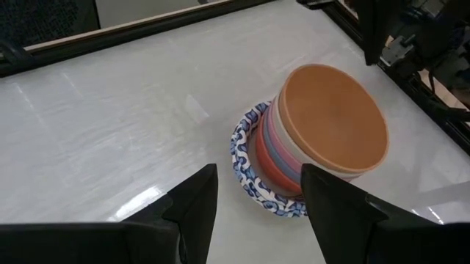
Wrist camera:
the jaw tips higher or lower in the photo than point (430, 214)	higher
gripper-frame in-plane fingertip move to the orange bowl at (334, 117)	0.128 m to the right / 0.038 m down
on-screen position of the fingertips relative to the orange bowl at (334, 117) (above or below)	below
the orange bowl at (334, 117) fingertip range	0.265 m
